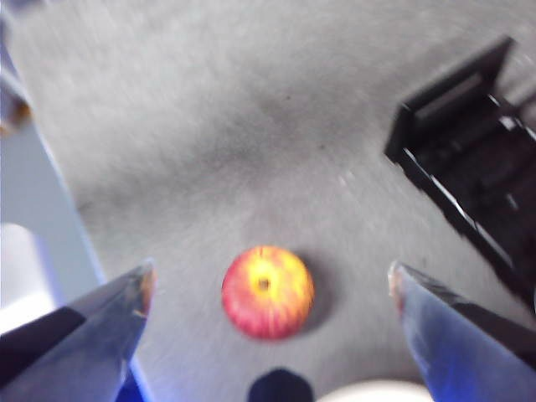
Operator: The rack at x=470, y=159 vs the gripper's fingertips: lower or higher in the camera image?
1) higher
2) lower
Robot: 1
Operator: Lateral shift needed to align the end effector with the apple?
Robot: left 0.4 cm
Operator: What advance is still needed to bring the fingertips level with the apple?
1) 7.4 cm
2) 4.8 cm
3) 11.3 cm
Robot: 3
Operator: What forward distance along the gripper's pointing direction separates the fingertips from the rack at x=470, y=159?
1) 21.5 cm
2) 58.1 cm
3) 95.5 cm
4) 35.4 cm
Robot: 1
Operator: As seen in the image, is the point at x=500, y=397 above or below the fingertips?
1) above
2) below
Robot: 2
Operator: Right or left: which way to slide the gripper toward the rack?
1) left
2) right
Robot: 2
